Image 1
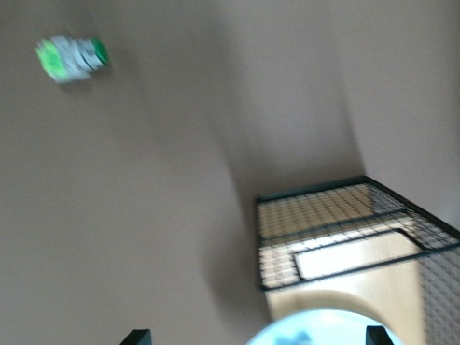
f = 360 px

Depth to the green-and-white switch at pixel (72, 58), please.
approximately 40.2 cm
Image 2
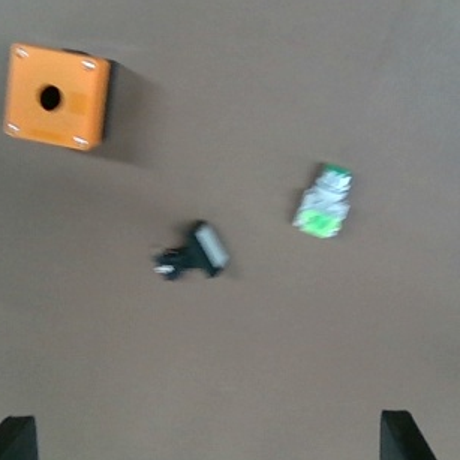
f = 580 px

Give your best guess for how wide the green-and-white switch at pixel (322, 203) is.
approximately 4.5 cm
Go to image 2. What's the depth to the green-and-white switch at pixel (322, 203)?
approximately 52.9 cm
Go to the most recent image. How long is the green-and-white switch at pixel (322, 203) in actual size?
approximately 6.8 cm
